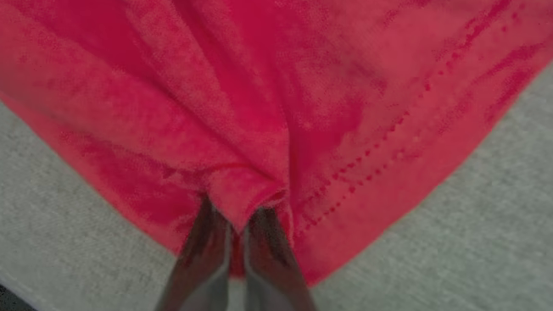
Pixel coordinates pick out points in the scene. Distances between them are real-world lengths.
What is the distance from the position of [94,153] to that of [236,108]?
0.04 metres

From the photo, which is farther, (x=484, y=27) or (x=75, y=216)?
(x=75, y=216)

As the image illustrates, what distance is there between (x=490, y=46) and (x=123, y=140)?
0.289 ft

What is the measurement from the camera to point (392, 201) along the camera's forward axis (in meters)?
0.10

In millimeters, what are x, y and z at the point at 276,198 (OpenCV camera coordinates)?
(0, 10, 99)

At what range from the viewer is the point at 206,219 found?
0.09 metres

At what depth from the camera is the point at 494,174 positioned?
99mm

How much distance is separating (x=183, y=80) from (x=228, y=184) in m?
0.03

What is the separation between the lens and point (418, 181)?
0.10m

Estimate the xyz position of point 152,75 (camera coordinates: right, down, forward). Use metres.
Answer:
(-0.032, -0.021, 0.106)

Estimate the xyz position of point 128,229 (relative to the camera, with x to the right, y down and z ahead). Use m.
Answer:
(-0.042, 0.021, 0.114)

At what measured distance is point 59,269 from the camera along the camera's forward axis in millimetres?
118

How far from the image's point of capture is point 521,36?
0.10 m

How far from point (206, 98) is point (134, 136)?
0.02 m

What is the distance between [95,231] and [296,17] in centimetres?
8.1

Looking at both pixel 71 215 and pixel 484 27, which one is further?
pixel 71 215

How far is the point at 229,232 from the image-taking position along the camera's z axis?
3.54 inches

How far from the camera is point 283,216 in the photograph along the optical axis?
0.329 feet

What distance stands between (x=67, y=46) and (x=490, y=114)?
10.5 centimetres

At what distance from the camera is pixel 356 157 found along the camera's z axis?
10.0 centimetres
